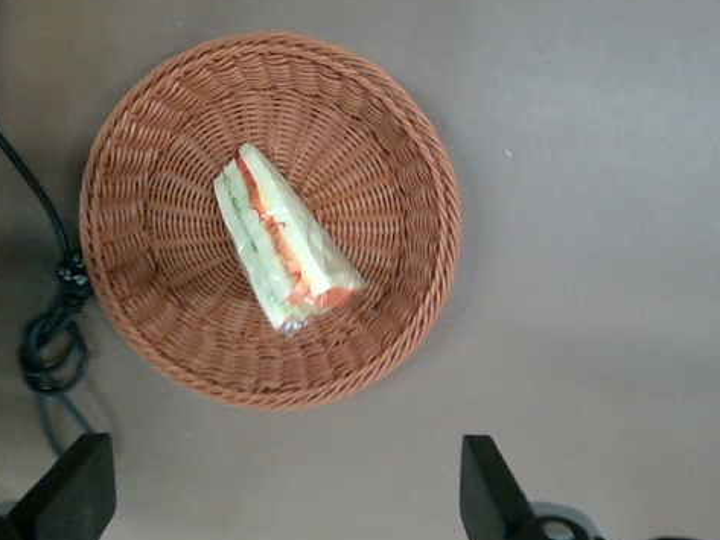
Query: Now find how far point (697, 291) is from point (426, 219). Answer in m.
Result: 0.253
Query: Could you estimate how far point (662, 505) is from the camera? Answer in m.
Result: 0.573
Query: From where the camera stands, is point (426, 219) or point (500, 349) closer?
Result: point (426, 219)
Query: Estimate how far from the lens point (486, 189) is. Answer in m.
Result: 0.496
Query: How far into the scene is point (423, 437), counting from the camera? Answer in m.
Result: 0.553
